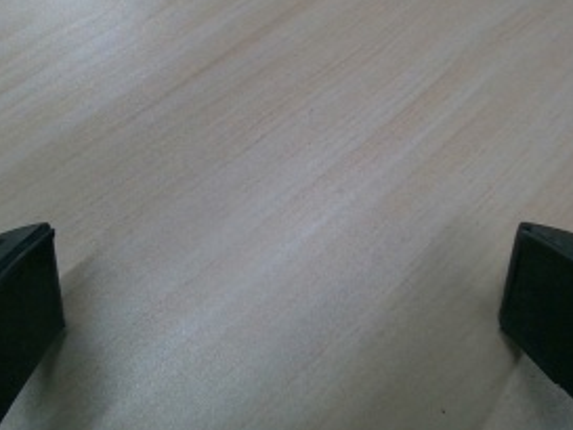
Point (508, 135) has a depth from the camera of 0.129 m.
The straight-line distance between point (324, 175) and point (569, 177) is 0.062 m.
Measured from the camera, point (452, 152) is 0.126 m away.
Given point (82, 401) and point (324, 175), the farther one from the lens is point (324, 175).
